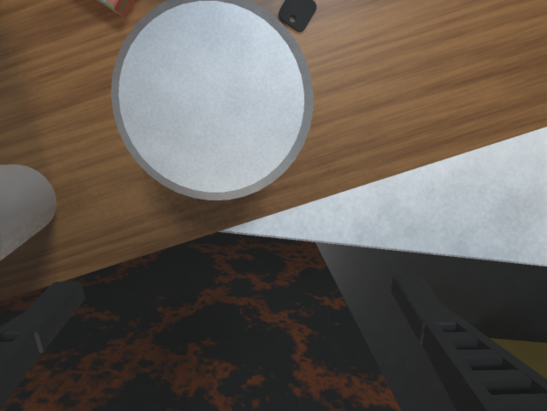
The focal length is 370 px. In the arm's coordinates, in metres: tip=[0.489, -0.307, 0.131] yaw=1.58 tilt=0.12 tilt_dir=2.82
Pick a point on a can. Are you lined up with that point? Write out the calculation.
Can: pixel (212, 97)
Going straight down, the gripper lands at: (245, 197)
Gap right in the image ≈ -0.008 m
Gap up in the image ≈ 0.060 m
Image right, in the arm's axes = (cos(yaw), sin(yaw)) = (cos(1.58), sin(1.58)) = (-0.009, 1.000)
Image up, in the arm's axes = (-sin(yaw), cos(yaw)) = (-1.000, -0.009)
Move = gap right × image right + gap up × image up = -0.008 × (-0.009, 1.000) + 0.060 × (-1.000, -0.009) = (-0.060, -0.009) m
Target = tip + move = (0.489, -0.307) + (-0.060, -0.009) = (0.429, -0.316) m
Distance to move = √((-0.060)² + (-0.009)²) = 0.061 m
Lined up (within 0.02 m)? 0.061 ≥ 0.02, so no
